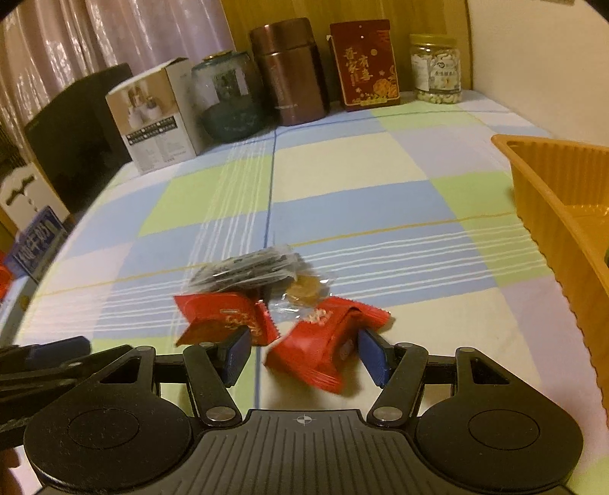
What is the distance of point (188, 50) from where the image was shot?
1.006 m

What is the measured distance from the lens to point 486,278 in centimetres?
17.5

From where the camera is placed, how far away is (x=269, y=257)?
0.198 metres

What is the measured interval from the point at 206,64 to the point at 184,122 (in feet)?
0.359

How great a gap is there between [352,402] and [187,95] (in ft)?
1.684

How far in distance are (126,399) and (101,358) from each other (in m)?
0.090

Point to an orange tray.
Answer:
(552, 197)

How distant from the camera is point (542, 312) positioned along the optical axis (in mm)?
143

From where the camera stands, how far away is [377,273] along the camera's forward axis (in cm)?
20.3

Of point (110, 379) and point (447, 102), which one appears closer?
point (110, 379)

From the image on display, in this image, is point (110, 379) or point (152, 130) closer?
point (110, 379)

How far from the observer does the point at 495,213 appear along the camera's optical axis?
21.6 cm

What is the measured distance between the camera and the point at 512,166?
0.179 metres

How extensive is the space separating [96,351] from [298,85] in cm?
47.3

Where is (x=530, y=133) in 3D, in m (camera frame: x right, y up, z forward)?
(0.367, 0.211, 0.313)

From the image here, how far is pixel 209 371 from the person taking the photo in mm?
77

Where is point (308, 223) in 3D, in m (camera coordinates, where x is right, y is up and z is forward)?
(0.005, 0.038, 0.262)

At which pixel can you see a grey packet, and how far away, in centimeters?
(247,266), 19.7 centimeters

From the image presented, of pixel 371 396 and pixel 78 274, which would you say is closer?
pixel 371 396
